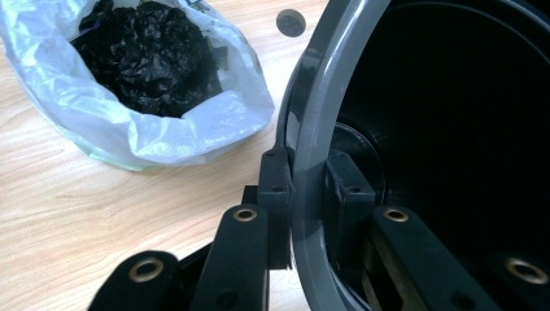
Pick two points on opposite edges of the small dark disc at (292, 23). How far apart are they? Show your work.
Real size: about 4.6 cm
Edge pixels: (278, 16), (304, 29)
Size in pixels = sqrt((304 - 278)^2 + (29 - 16)^2) = 29 px
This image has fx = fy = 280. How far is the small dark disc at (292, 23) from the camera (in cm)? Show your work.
Distance from the camera = focal length * real size / size in pixels = 280 * 4.6 / 29 = 44.4 cm
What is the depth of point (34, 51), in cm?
20.6
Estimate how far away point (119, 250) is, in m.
0.371
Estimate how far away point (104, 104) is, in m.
0.238
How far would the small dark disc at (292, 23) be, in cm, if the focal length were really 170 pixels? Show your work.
Distance from the camera = focal length * real size / size in pixels = 170 * 4.6 / 29 = 27.0 cm
